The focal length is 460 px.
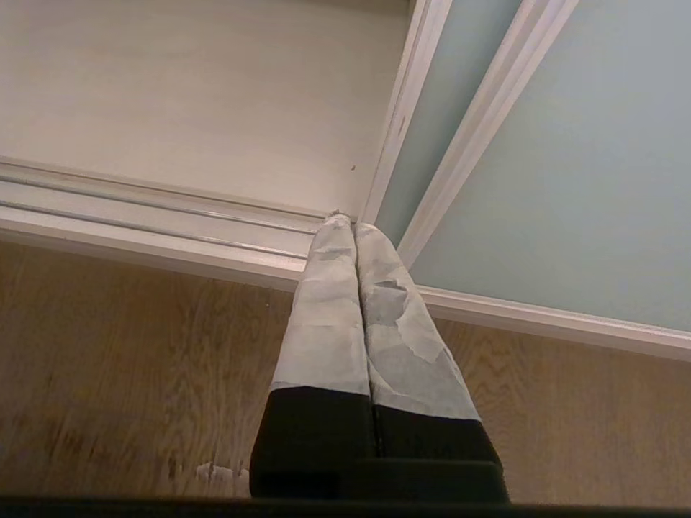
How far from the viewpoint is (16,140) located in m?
0.690

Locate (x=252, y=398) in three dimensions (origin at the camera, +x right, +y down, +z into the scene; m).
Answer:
(-0.138, 0.205, 0.668)

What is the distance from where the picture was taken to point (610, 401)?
2.437 ft

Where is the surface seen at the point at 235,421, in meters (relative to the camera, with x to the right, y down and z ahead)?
(-0.160, 0.234, 0.653)

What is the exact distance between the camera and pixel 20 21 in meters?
0.774

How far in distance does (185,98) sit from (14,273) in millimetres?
397

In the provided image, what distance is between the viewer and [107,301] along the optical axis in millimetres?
694

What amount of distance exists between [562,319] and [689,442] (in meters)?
0.291

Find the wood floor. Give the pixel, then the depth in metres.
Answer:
(97, 346), 0.667 metres

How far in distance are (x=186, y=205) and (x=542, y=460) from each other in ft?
2.135

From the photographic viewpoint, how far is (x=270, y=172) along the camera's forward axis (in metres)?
0.719

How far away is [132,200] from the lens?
0.684 m

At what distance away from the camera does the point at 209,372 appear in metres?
0.675

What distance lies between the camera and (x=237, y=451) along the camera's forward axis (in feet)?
2.096

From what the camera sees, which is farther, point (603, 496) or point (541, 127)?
point (603, 496)

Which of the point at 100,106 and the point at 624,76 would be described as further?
the point at 100,106

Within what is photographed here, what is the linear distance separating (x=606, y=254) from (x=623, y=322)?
237mm
